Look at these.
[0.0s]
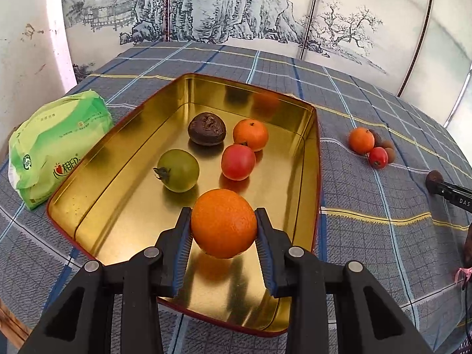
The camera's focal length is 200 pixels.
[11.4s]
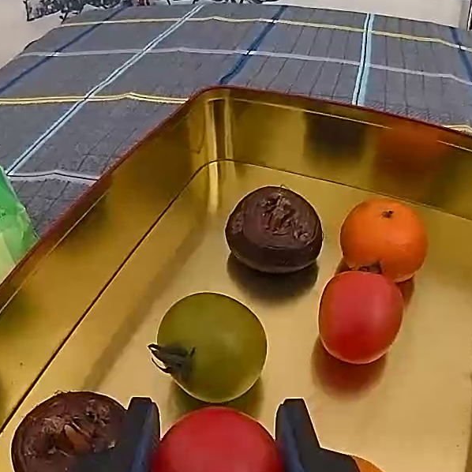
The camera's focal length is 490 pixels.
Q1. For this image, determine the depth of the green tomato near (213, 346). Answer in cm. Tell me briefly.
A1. The z-distance from the camera to the green tomato near (213, 346) is 15.3 centimeters.

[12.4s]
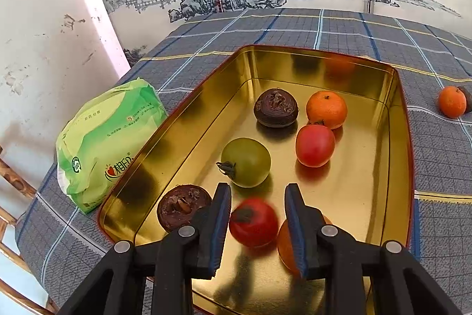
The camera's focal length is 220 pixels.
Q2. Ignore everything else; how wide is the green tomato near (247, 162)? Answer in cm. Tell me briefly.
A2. Measured across, the green tomato near (247, 162) comes to 3.8 centimeters.

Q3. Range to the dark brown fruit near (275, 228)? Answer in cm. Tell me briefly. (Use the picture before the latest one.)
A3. In camera coordinates, the dark brown fruit near (275, 228) has a depth of 20.0 centimeters.

